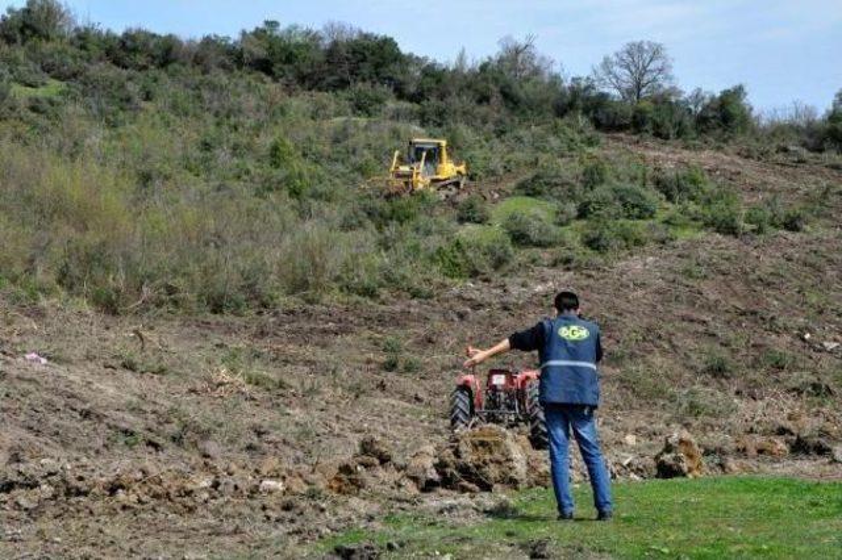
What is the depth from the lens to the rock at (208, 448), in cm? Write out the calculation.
Opposite edges: (198, 449), (221, 449)
Physical span across the view ≈ 28.6 cm
Apparent span = 221 - 198 = 23 px
Focal length ≈ 1290 px
Depth = focal length × physical span / apparent span = 1290 × 28.6 / 23 = 1604.1 cm
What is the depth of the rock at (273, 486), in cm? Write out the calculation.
Opposite edges: (258, 486), (285, 486)
Physical span across the view ≈ 26.0 cm
Apparent span = 285 - 258 = 27 px
Depth = focal length × physical span / apparent span = 1290 × 26.0 / 27 = 1242.2 cm
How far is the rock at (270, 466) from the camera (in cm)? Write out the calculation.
Opposite edges: (256, 467), (281, 467)
Physical span across the view ≈ 25.7 cm
Apparent span = 281 - 256 = 25 px
Depth = focal length × physical span / apparent span = 1290 × 25.7 / 25 = 1326.1 cm
